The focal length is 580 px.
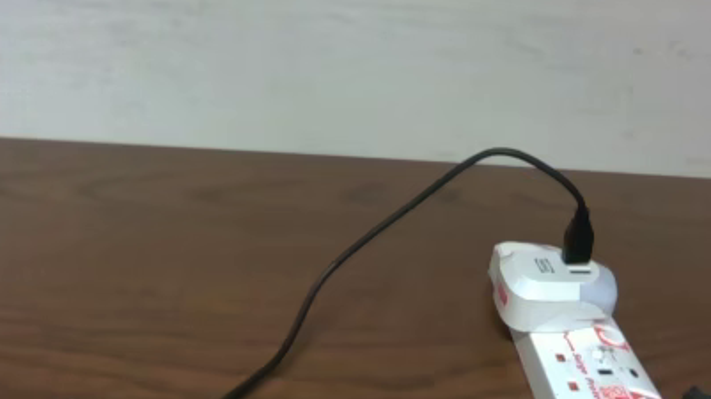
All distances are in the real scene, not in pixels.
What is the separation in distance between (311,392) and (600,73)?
0.450m

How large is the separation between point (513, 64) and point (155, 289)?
0.401m

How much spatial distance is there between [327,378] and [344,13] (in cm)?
36.5

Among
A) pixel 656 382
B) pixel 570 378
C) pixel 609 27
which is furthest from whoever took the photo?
pixel 609 27

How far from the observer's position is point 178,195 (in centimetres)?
53.3

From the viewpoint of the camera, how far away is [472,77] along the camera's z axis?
59.1cm

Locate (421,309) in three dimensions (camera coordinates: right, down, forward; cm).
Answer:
(4.6, 7.7, 39.6)

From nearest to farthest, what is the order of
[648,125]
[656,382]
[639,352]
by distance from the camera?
[656,382] → [639,352] → [648,125]

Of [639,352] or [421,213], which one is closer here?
[639,352]

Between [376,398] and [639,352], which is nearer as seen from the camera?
[376,398]

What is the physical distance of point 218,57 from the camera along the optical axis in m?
0.584

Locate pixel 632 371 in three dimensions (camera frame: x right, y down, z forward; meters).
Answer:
(0.155, 0.096, 0.311)

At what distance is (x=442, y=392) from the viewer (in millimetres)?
325

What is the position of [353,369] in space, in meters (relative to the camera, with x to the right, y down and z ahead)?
(-0.001, 0.102, 0.340)

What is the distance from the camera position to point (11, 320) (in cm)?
36.9

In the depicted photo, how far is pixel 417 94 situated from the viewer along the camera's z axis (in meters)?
0.599

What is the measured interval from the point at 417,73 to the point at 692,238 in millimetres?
301

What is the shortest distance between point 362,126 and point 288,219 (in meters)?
0.161

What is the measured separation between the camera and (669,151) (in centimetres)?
62.4

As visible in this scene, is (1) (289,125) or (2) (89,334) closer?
(2) (89,334)

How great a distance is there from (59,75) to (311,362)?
0.427m

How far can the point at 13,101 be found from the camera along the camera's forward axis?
604 millimetres

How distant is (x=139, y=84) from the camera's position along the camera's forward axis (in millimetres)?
596
